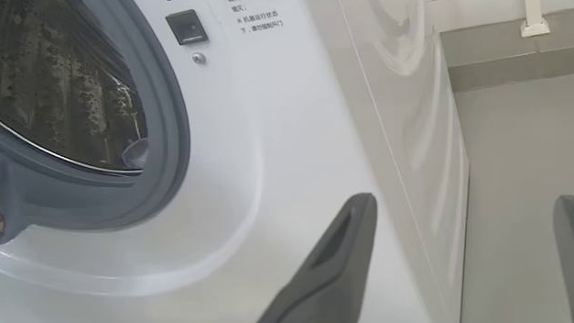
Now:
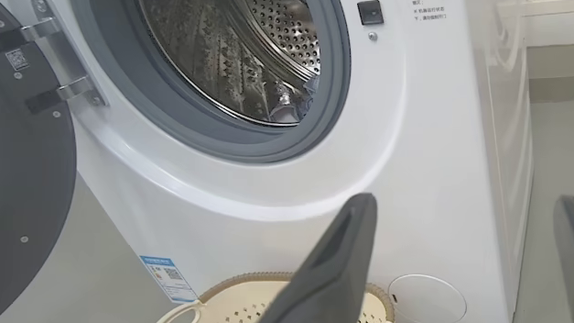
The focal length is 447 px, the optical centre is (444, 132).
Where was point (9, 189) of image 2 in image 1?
out of view
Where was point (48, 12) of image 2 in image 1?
out of view
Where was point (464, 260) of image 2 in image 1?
[380, 309]
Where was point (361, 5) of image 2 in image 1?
[171, 18]
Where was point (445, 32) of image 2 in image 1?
[286, 42]
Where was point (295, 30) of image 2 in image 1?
hidden
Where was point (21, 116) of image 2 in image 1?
out of view
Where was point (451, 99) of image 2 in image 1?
[317, 128]
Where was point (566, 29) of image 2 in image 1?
[490, 9]
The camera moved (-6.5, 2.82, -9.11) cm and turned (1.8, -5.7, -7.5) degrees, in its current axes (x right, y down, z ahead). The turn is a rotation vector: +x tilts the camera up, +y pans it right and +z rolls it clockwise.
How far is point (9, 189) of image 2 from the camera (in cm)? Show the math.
In image 1: out of view, so can't triangulate
Depth ≈ 47.1 cm
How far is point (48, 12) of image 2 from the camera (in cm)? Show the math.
In image 1: out of view, so can't triangulate
Depth ≈ 49.5 cm
